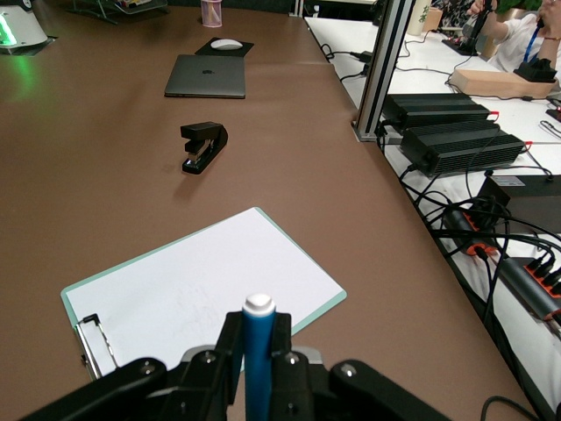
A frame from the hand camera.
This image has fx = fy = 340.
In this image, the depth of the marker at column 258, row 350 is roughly 147 mm.
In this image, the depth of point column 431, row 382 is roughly 386 mm.
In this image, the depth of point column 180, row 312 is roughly 423 mm.
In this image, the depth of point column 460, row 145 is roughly 721 mm.
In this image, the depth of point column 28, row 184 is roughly 583 mm.
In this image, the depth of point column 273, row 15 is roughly 1687 mm.
